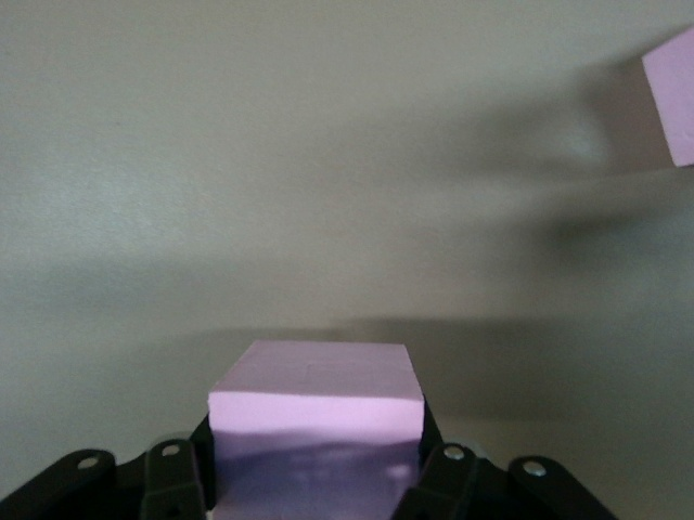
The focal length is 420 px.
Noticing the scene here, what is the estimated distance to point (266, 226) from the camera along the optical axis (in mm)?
240

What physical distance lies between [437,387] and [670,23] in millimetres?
237

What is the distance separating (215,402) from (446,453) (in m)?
0.066

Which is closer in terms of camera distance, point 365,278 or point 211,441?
point 211,441

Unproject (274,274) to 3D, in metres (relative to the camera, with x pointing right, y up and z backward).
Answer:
(-0.044, -0.006, -0.243)

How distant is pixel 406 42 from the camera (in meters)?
0.228

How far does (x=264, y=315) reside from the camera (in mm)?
245

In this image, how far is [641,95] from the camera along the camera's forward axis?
229 mm

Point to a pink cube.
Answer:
(316, 434)

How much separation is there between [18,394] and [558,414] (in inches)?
12.82

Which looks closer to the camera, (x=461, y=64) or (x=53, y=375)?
(x=461, y=64)

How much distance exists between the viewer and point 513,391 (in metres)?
0.247

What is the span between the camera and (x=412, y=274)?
0.791 ft

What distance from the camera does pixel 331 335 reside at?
0.807 feet

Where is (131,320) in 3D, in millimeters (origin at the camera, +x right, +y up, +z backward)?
(-129, -33, -247)

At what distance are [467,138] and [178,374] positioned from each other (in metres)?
0.217

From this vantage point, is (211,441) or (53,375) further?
(53,375)

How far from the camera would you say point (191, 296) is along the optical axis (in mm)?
245
